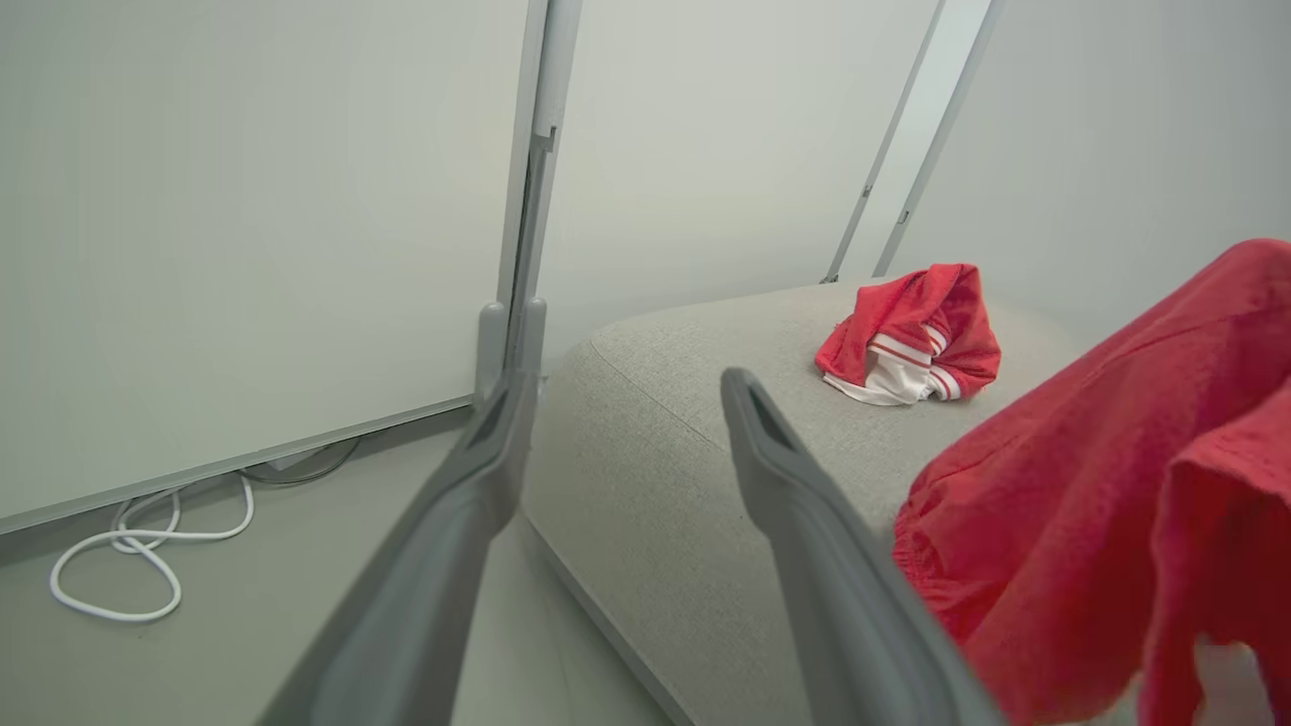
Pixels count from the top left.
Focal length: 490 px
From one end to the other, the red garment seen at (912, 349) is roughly 15.4cm.
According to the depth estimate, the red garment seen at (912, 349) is 41.4cm from the camera.
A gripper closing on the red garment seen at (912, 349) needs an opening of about 10.7cm.
